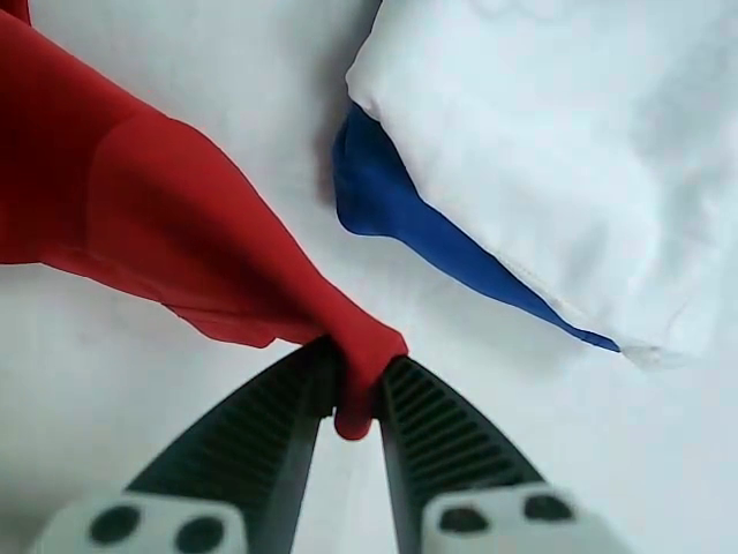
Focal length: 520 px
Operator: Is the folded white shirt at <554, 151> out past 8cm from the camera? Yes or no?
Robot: Yes
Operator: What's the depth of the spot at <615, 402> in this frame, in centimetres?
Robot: 25.5cm
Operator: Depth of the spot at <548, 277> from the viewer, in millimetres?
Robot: 189mm
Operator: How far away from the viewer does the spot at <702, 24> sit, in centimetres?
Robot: 18.0cm
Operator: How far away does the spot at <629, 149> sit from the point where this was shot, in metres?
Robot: 0.189m
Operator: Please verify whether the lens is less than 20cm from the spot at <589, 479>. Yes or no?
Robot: No
